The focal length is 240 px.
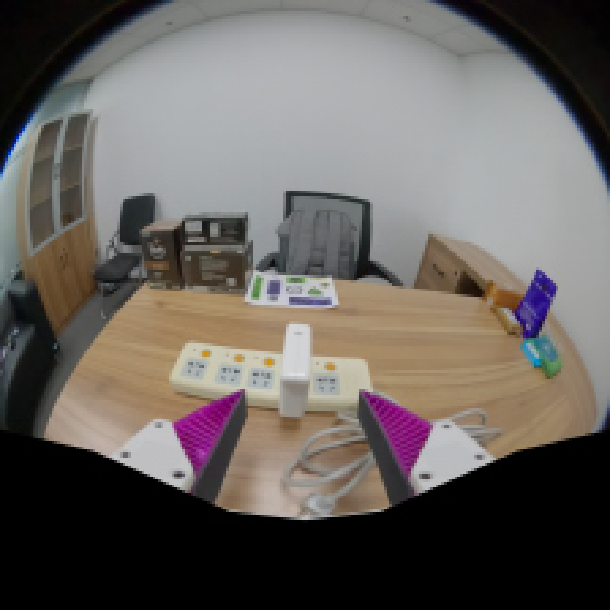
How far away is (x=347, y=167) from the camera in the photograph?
1346 mm

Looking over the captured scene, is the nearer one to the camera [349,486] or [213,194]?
[349,486]

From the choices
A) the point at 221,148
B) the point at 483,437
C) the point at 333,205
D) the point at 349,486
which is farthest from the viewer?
the point at 221,148

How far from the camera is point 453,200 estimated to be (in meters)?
1.423

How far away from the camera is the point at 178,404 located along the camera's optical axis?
10.38 inches

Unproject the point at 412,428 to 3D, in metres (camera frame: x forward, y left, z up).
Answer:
(0.095, -0.052, -0.060)

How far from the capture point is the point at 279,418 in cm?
27.3

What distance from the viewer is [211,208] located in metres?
1.467

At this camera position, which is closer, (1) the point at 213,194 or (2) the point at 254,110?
(2) the point at 254,110

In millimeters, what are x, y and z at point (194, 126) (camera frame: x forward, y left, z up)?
(1131, 752, 1206)

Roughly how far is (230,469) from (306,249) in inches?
32.20

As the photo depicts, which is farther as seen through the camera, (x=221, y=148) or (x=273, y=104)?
(x=221, y=148)

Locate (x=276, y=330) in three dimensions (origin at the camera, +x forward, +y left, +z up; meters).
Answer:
(0.414, 0.051, -0.047)

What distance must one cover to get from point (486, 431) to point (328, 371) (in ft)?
0.768

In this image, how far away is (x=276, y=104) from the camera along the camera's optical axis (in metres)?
1.096

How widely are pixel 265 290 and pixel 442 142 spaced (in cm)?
169.2

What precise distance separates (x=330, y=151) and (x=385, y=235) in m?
0.706

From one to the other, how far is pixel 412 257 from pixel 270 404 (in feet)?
5.653

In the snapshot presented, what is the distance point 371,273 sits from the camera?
3.602ft

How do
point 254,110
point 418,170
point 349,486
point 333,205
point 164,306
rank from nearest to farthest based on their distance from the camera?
point 349,486 < point 164,306 < point 333,205 < point 254,110 < point 418,170

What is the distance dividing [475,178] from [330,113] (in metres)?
1.119

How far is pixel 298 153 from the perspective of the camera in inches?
51.08

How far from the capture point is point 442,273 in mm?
1098
